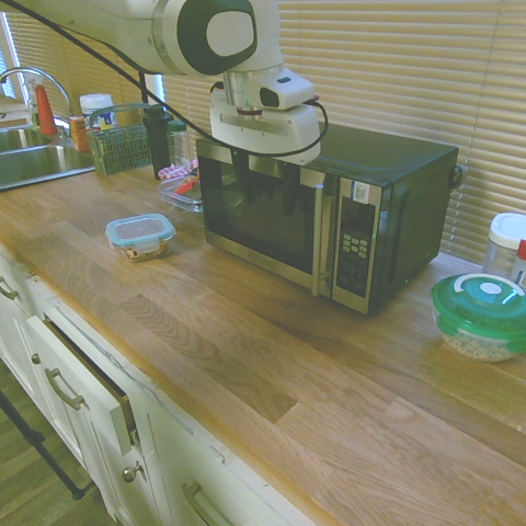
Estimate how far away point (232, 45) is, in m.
0.487
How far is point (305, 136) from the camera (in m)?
0.566
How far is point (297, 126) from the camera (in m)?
0.557
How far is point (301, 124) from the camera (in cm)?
55.8
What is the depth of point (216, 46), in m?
0.474
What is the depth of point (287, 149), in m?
0.596
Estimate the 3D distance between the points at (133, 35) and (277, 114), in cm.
19.4
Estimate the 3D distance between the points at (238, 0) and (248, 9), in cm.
1.6
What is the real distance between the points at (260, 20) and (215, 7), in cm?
8.2
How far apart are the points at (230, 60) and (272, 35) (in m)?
0.086
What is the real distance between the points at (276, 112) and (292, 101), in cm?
2.9
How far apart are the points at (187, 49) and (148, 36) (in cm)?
6.2
